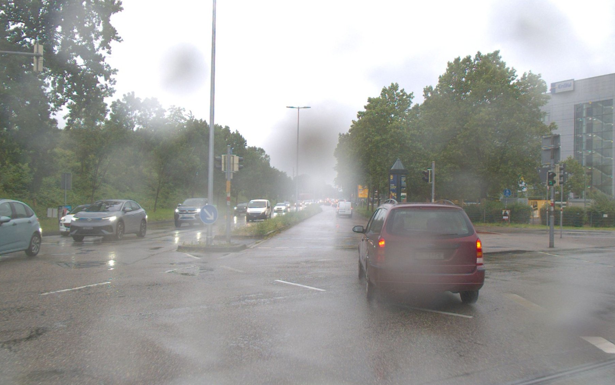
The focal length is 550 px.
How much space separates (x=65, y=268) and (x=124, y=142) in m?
30.5

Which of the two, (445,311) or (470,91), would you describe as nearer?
(445,311)

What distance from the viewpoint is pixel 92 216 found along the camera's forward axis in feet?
71.0

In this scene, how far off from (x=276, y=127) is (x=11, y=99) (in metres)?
15.6

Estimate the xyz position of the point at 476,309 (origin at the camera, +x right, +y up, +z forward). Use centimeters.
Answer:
(223, -147, 729)

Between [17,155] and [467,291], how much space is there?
1042 inches

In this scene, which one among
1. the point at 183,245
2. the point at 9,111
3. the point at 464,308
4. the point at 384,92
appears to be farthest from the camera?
the point at 384,92

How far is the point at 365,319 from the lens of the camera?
723 centimetres

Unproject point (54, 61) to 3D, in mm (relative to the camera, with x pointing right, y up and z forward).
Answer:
(-14266, 7051, 31084)

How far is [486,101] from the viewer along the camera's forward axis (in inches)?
2142

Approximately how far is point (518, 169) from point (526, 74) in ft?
29.0

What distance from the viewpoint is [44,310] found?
24.4 ft

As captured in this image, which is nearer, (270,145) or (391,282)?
(391,282)

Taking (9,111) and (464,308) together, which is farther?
(9,111)

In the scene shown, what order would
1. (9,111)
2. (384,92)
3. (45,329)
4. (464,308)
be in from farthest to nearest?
1. (384,92)
2. (9,111)
3. (464,308)
4. (45,329)

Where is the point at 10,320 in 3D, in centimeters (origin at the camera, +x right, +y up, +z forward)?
(-373, -152, 691)

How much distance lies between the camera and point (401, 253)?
7321 mm

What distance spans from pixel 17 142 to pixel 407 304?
1002 inches

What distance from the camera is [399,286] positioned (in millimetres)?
7287

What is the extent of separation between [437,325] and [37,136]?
30.1 meters

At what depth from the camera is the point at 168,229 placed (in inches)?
675

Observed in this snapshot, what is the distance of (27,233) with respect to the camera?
14.5 m

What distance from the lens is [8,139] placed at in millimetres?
26544
